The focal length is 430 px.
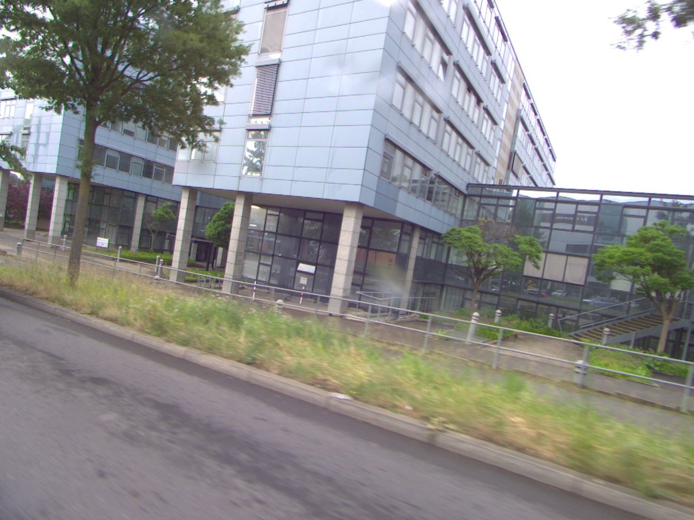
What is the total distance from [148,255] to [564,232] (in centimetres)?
3546

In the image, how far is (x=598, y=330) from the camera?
24.7m

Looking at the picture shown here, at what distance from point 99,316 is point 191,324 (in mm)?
1762

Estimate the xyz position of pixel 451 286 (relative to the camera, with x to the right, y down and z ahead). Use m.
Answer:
(7.86, 1.94, 32.88)

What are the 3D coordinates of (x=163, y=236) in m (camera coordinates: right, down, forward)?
(-19.98, -2.43, 45.66)

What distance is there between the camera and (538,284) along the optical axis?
29894 millimetres

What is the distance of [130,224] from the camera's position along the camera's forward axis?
42.0m

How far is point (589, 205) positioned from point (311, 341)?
27648 millimetres

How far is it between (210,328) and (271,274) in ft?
78.7

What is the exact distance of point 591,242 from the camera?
28530 mm

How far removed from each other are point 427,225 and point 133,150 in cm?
3023

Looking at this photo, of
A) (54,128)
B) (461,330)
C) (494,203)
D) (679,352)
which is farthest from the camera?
(54,128)

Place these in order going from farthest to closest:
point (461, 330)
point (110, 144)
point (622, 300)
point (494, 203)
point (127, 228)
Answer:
point (127, 228) → point (110, 144) → point (494, 203) → point (622, 300) → point (461, 330)

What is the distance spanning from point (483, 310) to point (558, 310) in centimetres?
483

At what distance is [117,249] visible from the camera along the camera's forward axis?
38.5m

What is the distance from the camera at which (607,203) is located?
28232 mm

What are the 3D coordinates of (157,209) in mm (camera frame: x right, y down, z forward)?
(-18313, -4733, 40603)

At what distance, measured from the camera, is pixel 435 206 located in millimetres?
27865

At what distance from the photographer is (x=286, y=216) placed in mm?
30187

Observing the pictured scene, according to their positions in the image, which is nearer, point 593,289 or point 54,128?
point 593,289

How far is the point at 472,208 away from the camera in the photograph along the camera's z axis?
32.7m

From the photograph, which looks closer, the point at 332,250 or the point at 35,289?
the point at 35,289
